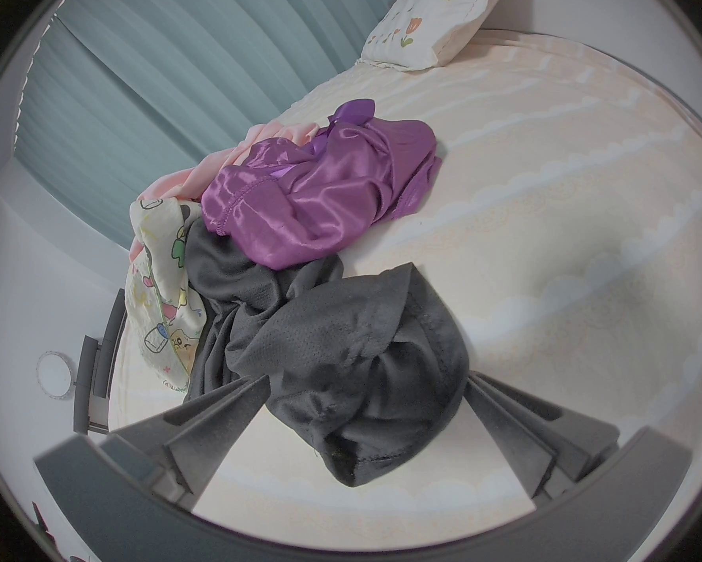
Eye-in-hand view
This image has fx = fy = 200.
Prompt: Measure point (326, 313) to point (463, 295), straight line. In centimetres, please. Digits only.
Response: 7.3

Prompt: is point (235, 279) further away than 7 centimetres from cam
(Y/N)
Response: Y

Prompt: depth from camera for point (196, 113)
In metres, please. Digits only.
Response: 0.879

